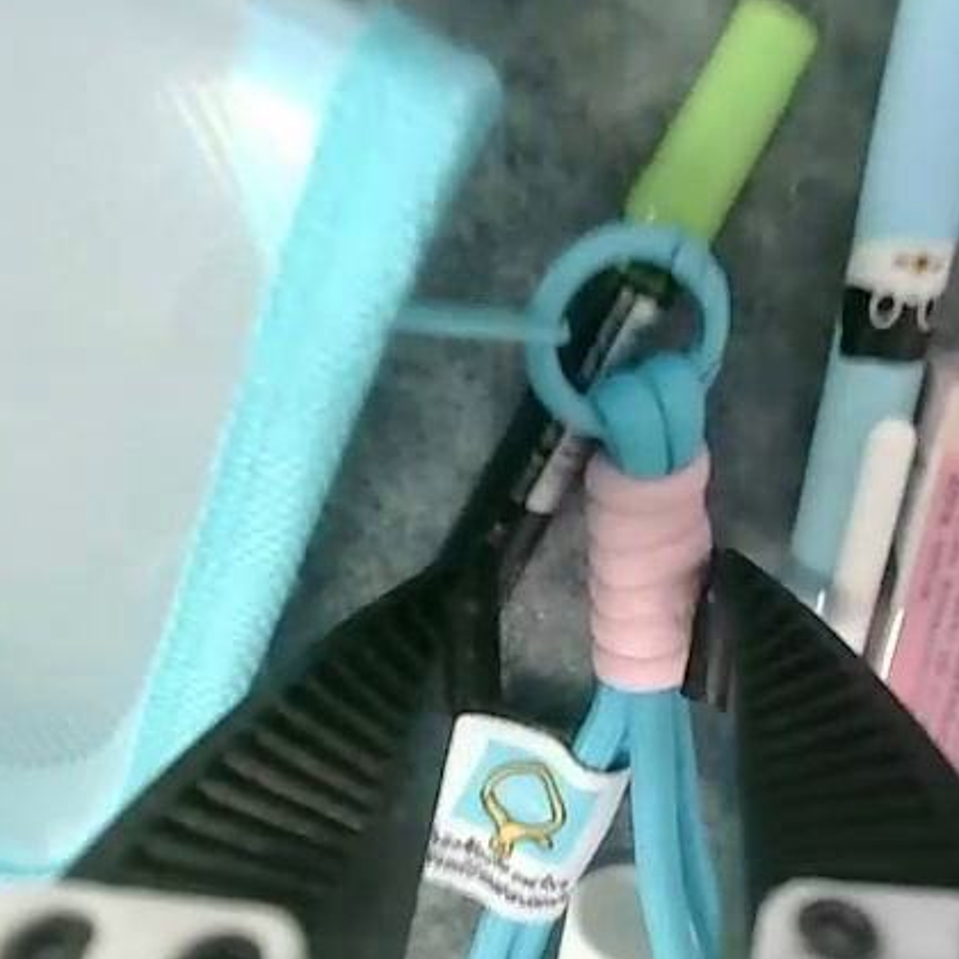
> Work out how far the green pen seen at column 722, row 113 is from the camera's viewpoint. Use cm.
11.4 cm
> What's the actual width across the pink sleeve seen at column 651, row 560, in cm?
1.4 cm
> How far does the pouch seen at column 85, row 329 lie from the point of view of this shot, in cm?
12.5 cm
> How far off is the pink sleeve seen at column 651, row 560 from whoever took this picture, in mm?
121 mm
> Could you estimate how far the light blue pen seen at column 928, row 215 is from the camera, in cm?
11.4 cm
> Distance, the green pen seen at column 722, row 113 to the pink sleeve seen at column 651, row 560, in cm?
5.2 cm
